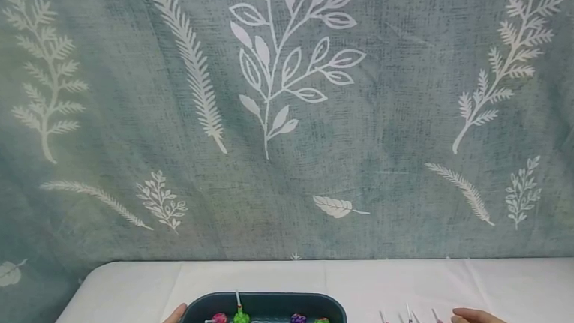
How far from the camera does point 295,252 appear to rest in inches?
28.23

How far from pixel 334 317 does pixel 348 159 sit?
0.276 metres

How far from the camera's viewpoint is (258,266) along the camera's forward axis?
2.327ft

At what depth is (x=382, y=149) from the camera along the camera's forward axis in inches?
22.74

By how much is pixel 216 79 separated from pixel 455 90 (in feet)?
1.033

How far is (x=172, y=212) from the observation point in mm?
673

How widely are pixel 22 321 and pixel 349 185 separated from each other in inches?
22.51

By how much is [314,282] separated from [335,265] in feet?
0.206

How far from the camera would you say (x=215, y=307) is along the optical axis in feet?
1.897

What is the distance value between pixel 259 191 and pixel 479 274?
452mm

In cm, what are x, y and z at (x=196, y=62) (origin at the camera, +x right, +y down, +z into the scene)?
(-11.3, -13.8, 50.2)

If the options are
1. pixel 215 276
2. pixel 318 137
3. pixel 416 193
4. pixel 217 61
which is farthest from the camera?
pixel 215 276

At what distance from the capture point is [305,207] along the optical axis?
63.5cm

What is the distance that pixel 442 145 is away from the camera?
55.0cm

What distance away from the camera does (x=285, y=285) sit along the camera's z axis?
0.646m

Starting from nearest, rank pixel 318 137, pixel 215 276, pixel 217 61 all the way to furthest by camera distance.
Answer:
1. pixel 217 61
2. pixel 318 137
3. pixel 215 276

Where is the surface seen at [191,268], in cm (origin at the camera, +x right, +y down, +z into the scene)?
(-18.6, 23.2, 71.5)

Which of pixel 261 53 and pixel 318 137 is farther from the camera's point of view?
pixel 318 137

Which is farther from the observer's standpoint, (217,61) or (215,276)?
(215,276)

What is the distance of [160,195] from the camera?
649 millimetres

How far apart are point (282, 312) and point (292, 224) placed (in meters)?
0.172

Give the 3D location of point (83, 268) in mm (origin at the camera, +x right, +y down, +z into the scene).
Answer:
(-389, 230, 722)

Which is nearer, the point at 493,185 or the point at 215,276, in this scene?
the point at 493,185
